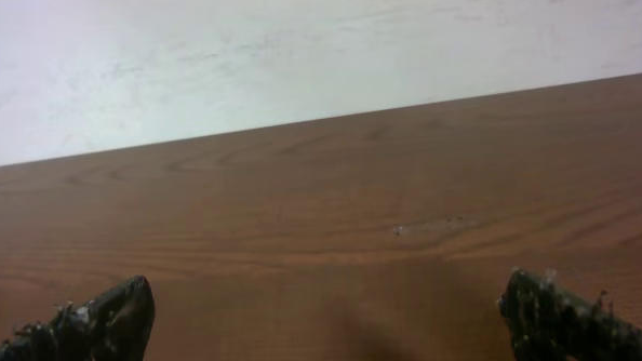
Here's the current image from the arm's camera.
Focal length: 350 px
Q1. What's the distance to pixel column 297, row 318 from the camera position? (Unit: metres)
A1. roughly 0.292 metres

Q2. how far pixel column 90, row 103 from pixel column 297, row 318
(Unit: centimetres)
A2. roughly 59.6 centimetres

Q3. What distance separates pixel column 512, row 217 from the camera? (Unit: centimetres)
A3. roughly 33.9 centimetres

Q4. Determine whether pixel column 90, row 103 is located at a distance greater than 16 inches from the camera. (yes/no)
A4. yes

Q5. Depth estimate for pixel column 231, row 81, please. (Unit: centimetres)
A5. roughly 59.9 centimetres

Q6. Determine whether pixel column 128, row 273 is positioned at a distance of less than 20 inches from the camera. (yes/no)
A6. yes

